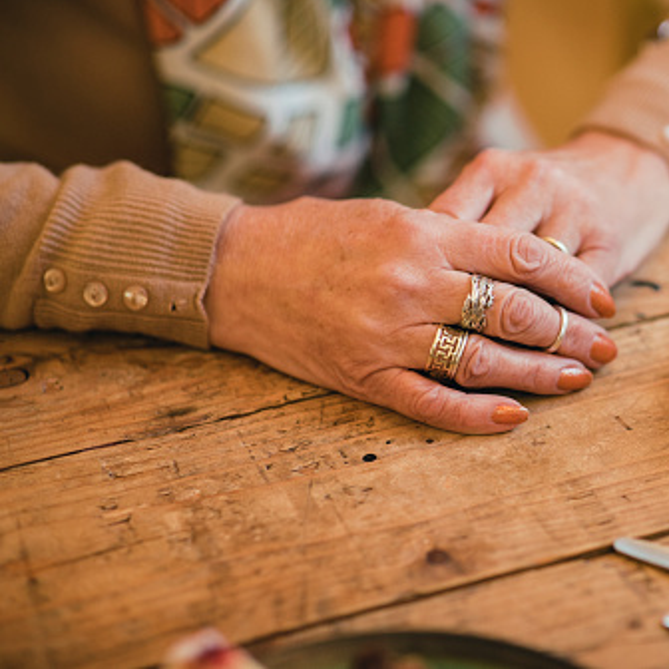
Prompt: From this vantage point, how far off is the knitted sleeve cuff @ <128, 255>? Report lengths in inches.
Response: 26.0

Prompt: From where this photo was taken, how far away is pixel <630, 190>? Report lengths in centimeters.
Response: 73.8

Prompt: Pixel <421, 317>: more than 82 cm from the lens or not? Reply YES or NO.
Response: NO

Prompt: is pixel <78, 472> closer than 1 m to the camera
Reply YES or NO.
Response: YES

